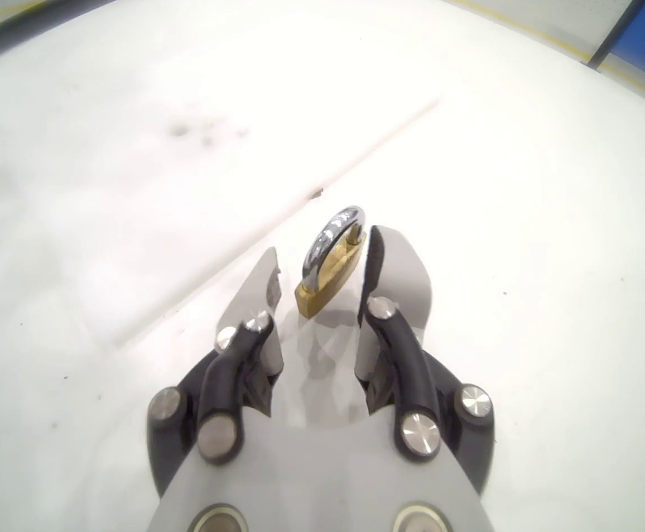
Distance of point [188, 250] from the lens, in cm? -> 15.9 cm
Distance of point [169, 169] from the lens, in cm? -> 18.6 cm
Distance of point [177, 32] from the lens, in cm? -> 27.1 cm
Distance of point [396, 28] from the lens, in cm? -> 27.3 cm
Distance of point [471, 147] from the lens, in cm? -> 19.9 cm
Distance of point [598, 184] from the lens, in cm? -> 18.7 cm
